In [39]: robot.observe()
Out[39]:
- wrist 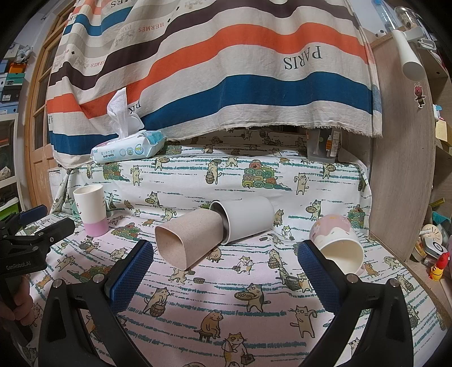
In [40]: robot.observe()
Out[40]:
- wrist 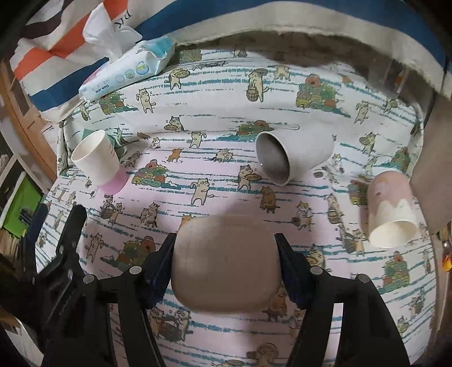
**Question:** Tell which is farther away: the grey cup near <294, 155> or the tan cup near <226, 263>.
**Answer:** grey cup

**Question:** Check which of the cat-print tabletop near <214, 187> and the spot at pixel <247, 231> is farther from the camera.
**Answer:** cat-print tabletop near <214, 187>

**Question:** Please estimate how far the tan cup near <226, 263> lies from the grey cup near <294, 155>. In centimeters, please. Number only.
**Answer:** 16.6

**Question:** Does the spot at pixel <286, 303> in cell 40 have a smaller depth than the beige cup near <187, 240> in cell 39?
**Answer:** Yes

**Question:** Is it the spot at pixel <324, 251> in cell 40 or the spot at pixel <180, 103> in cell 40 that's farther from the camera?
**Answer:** spot at pixel <180, 103> in cell 40

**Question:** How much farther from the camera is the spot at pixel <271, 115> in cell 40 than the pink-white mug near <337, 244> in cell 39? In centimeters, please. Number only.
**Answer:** 6.3

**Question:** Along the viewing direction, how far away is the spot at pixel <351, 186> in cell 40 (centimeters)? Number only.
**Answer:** 24.7

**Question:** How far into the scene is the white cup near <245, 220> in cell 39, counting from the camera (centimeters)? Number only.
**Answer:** 29.8

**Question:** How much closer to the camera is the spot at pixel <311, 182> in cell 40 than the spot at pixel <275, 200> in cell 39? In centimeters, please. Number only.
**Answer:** 12.0

